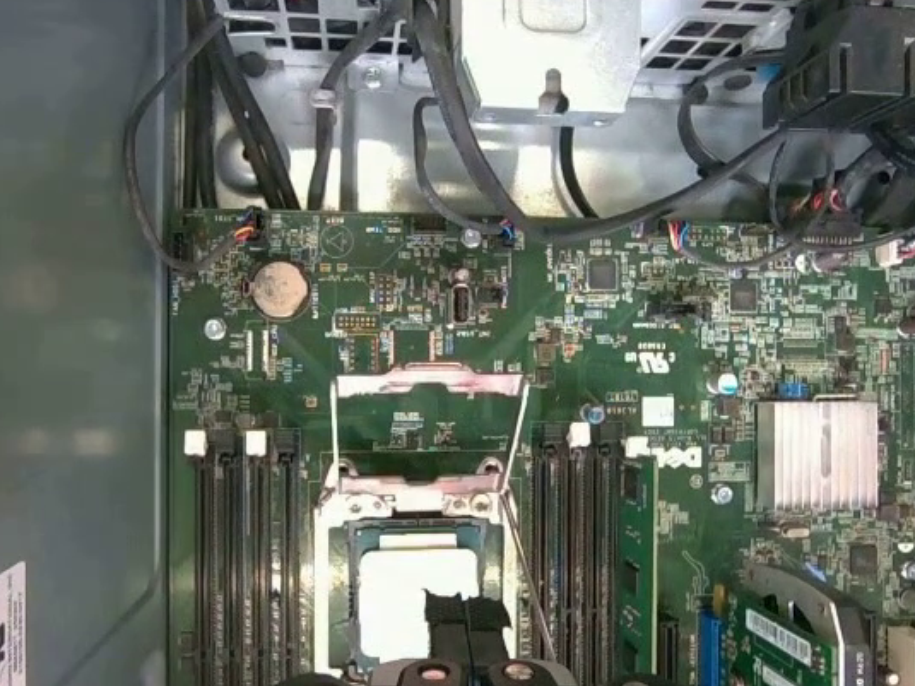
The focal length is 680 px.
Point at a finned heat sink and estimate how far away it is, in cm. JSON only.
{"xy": [816, 454], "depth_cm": 26.4}
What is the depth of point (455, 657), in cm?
12.8
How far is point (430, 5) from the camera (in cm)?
19.8
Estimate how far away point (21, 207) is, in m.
0.144
